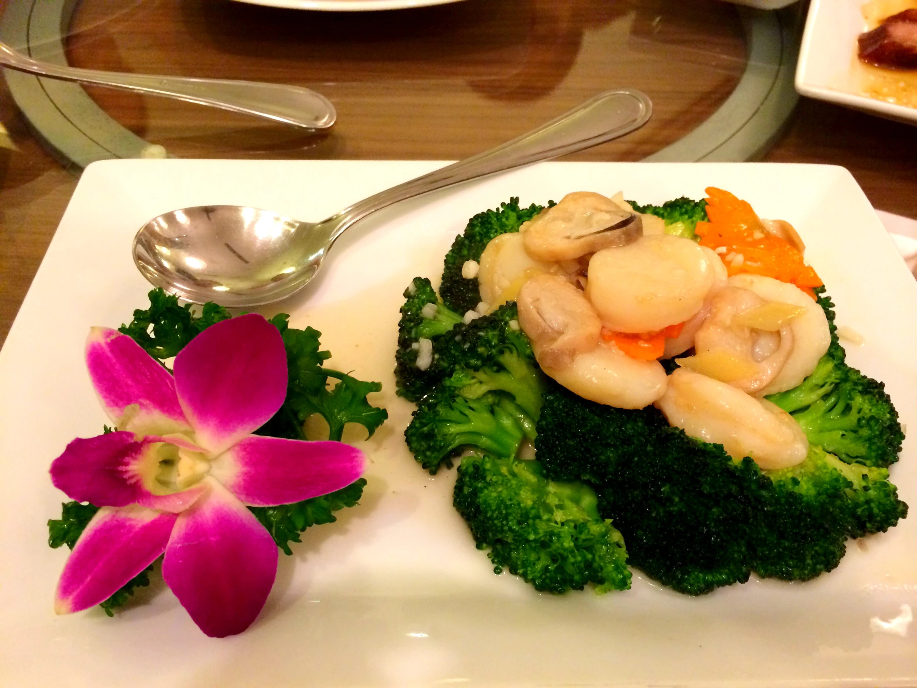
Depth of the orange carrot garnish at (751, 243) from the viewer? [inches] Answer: 9.2
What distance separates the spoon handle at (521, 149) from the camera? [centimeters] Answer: 28.1
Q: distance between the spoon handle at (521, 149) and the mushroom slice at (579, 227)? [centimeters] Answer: 7.7
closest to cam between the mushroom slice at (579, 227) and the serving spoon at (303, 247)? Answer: mushroom slice
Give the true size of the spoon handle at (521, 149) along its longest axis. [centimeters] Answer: 13.9
